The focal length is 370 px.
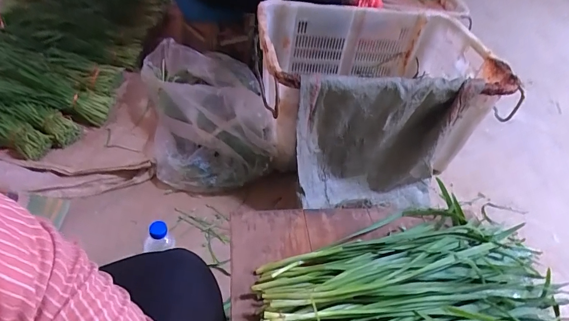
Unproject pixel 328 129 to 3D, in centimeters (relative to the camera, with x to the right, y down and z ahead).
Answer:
(11.5, -8.1, 96.8)

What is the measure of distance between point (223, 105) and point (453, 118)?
2.102 ft

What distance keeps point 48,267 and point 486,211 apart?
4.050ft

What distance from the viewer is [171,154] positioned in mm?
1050

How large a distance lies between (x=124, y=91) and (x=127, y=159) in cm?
43.6

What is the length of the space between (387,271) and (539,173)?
114.2 cm

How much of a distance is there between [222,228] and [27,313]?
735 mm

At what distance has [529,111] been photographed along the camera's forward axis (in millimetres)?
1592

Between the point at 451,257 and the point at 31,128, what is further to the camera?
the point at 31,128

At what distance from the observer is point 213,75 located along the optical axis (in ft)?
4.235

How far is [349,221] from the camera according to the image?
1.981ft

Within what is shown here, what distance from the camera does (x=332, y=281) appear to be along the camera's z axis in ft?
1.522

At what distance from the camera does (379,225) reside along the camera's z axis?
1.978 feet

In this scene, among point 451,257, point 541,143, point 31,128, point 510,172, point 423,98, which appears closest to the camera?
point 451,257

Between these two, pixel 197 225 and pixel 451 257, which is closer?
pixel 451 257

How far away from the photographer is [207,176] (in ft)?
3.406

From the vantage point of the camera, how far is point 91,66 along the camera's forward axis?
4.058ft

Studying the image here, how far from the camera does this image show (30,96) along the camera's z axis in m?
1.096

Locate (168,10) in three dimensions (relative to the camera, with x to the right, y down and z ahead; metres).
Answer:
(-0.489, -0.631, 1.563)

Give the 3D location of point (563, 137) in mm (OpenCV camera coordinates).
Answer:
(1155, -96, 1536)

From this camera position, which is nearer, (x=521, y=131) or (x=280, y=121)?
(x=280, y=121)

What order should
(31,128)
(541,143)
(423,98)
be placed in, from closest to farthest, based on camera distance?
(423,98), (31,128), (541,143)

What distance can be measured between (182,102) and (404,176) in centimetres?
69.6
